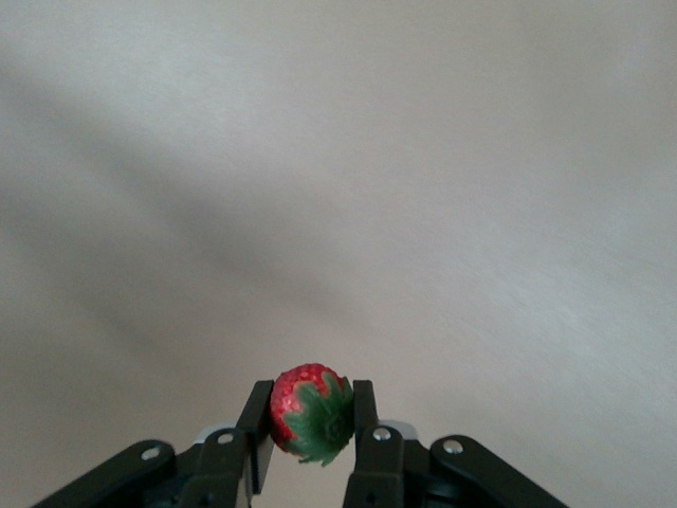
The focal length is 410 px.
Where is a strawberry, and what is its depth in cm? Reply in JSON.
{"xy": [310, 413], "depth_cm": 13.1}
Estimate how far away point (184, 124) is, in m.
0.34
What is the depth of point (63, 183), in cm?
35.3
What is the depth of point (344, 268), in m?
0.33
